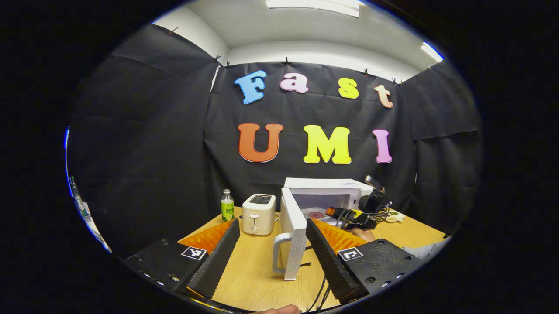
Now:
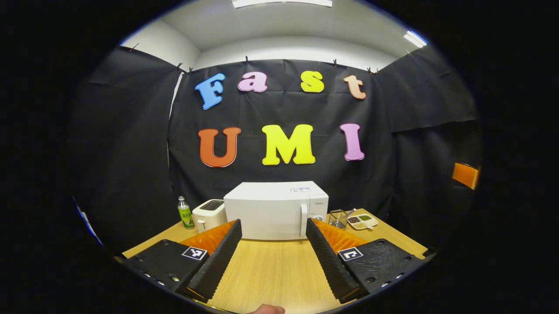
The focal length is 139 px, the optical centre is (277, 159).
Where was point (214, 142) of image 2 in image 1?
[255, 137]
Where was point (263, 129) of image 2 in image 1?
[305, 128]
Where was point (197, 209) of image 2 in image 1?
[247, 203]
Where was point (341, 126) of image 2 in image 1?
[373, 131]
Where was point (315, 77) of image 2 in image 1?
[350, 84]
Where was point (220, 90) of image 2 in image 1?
[261, 86]
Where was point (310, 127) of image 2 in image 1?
[347, 130]
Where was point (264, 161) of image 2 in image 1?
[305, 159]
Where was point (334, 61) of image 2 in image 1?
[365, 70]
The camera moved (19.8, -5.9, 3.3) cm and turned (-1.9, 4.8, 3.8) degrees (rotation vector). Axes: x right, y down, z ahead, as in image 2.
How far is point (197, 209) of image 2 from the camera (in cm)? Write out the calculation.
Match in image 1: (247, 203)
Lens distortion: too large to triangulate
Depth by eye ~ 51.0 cm
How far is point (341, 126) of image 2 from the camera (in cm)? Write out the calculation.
Match in image 1: (373, 131)
Lens distortion: too large to triangulate
Depth by eye ~ 90.5 cm
